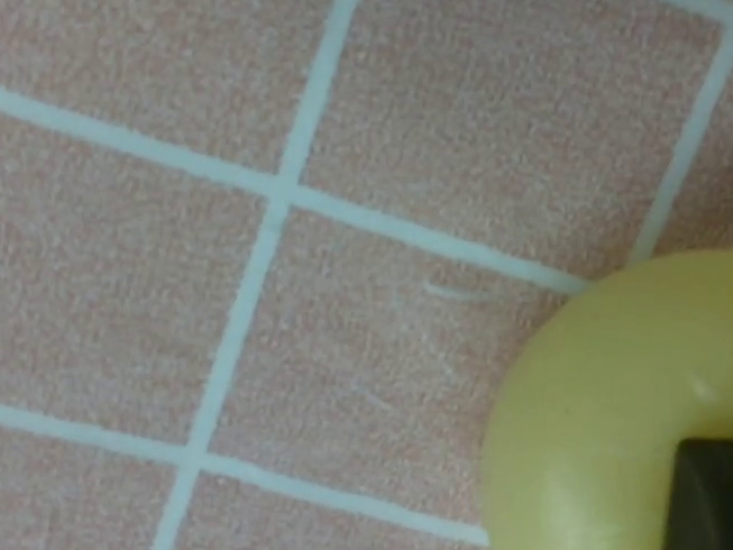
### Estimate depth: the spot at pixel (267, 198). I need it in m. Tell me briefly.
The spot at pixel (267, 198) lies at roughly 0.132 m from the camera.

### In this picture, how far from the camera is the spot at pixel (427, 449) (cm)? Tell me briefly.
The spot at pixel (427, 449) appears at a camera distance of 14.4 cm.

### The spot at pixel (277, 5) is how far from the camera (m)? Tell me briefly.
The spot at pixel (277, 5) lies at roughly 0.126 m from the camera.

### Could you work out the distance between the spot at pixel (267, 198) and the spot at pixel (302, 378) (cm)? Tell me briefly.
Going straight from the spot at pixel (267, 198) to the spot at pixel (302, 378) covers 2.6 cm.

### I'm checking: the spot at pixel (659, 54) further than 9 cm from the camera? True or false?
True.

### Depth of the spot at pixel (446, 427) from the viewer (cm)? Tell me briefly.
The spot at pixel (446, 427) sits 14.4 cm from the camera.

